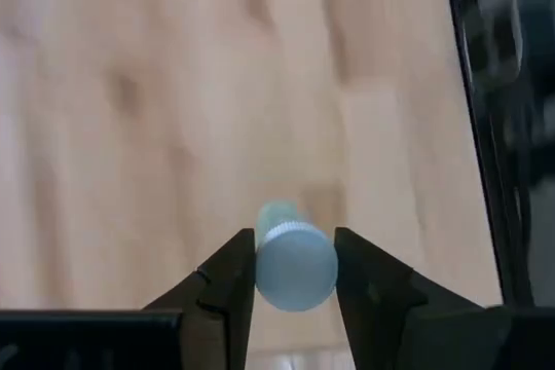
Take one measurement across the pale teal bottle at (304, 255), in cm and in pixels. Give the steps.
Real size ≈ 2.3 cm
Edges: (256, 257), (336, 255)
Apparent size = √((336 − 256)² + (257 − 255)²) = 80 px
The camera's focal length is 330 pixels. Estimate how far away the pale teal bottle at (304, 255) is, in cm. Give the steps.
Distance from the camera = focal length × real size / apparent size = 330 × 2.3 / 80 = 9.5 cm
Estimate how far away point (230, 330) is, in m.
0.07
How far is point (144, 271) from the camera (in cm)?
22.7
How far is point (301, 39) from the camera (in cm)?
22.9
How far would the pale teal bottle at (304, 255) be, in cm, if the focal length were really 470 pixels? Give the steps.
Distance from the camera = focal length × real size / apparent size = 470 × 2.3 / 80 = 13.5 cm
